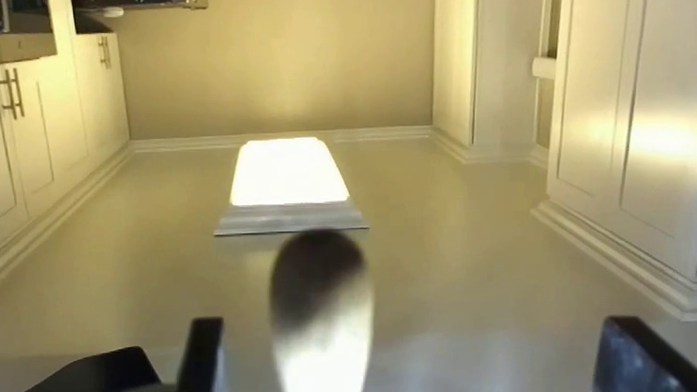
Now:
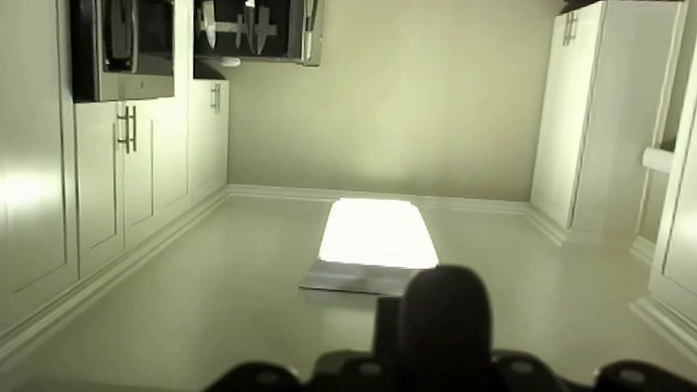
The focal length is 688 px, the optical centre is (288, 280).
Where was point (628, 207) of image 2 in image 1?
[523, 118]
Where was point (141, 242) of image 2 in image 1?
[45, 210]
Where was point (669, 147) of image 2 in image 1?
[553, 54]
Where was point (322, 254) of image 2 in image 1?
[234, 200]
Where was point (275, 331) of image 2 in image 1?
[194, 282]
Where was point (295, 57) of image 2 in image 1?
[181, 1]
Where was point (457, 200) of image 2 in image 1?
[363, 130]
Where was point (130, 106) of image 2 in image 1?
[10, 69]
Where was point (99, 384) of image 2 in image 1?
[19, 358]
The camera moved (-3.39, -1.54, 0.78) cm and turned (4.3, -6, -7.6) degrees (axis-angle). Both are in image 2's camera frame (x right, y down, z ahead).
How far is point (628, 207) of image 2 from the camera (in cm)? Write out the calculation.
Match in image 1: (523, 118)
Lens distortion: small
Without the rotation = (523, 118) rotated by (-4.3, 6, 7.6) degrees = (620, 204)
Shift in x = 620 - 628 = -8 px, too small to triangulate
Depth ≈ 337.3 cm
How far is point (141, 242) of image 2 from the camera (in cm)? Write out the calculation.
Match in image 1: (45, 210)
Lens distortion: small
Without the rotation = (45, 210) rotated by (-4.3, 6, 7.6) degrees = (132, 237)
Shift in x = 132 - 141 = -9 px, too small to triangulate
Depth ≈ 270.3 cm
